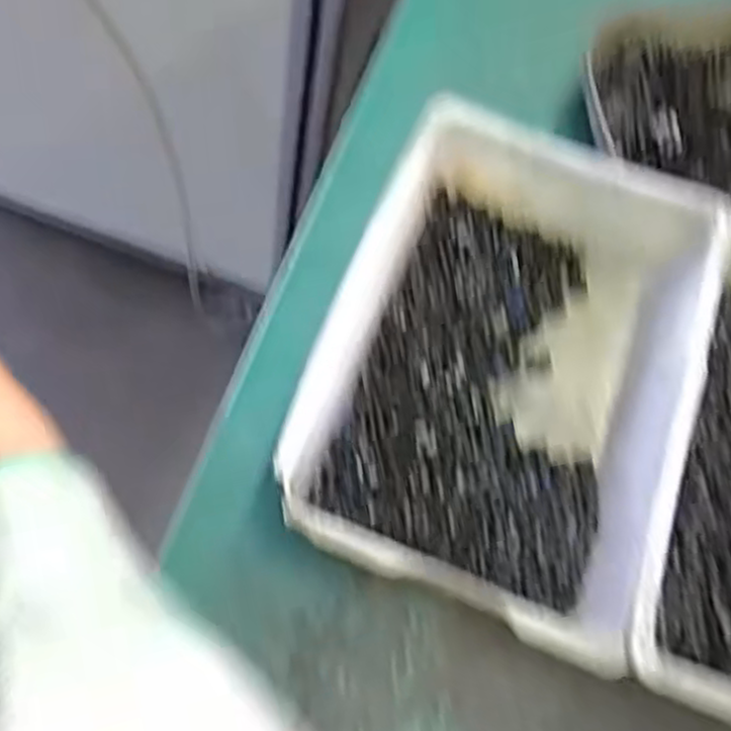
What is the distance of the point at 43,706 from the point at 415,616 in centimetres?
17.8

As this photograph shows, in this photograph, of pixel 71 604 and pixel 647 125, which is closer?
pixel 71 604

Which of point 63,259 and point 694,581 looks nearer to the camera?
point 694,581

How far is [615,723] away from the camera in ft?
1.014

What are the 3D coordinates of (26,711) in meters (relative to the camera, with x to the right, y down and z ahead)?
(-0.074, 0.076, 0.170)

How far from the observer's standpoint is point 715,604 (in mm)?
318

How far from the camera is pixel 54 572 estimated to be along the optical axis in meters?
0.191

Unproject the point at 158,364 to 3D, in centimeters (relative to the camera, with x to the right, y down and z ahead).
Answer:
(-27.5, -0.1, 104.7)

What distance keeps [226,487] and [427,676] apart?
0.110m

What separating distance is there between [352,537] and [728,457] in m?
0.174

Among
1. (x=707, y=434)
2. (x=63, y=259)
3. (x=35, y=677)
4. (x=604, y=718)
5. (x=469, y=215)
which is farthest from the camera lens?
(x=63, y=259)

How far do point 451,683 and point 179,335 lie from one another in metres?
0.800

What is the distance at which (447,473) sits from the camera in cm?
33.5

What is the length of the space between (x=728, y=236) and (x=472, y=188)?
111 millimetres

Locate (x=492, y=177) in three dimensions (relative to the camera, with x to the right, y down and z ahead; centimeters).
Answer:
(5.8, -8.5, 36.9)

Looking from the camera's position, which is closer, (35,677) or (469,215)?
(35,677)

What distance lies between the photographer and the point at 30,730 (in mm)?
167

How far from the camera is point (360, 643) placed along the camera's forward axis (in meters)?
0.313

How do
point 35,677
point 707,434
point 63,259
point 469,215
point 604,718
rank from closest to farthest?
point 35,677 → point 604,718 → point 707,434 → point 469,215 → point 63,259

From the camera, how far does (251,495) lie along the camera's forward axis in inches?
13.02

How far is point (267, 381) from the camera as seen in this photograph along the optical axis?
357 mm

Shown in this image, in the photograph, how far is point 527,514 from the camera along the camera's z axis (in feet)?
1.091

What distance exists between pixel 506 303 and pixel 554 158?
2.65 inches
